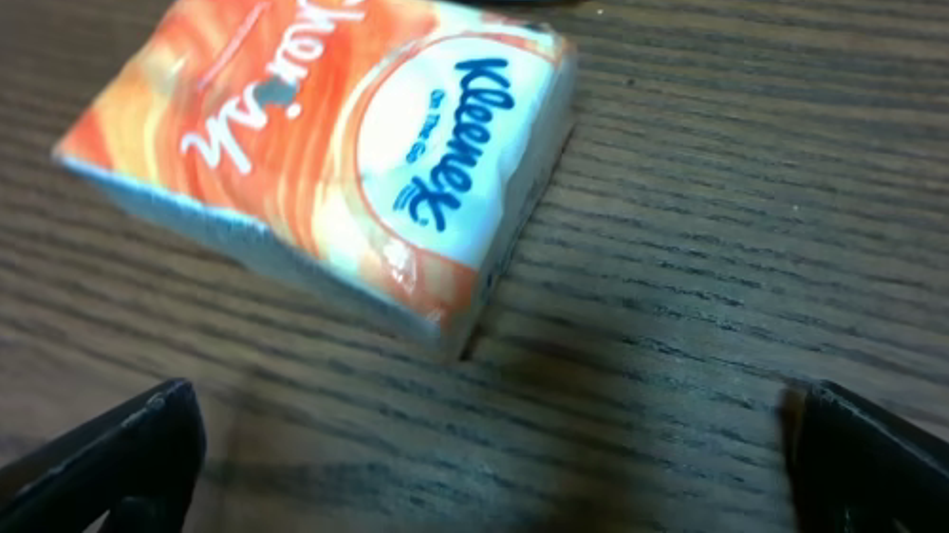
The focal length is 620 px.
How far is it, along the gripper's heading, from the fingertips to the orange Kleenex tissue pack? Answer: It's 18 millimeters.
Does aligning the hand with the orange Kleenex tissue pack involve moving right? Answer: no
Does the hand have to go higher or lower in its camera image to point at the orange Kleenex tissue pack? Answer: Up.
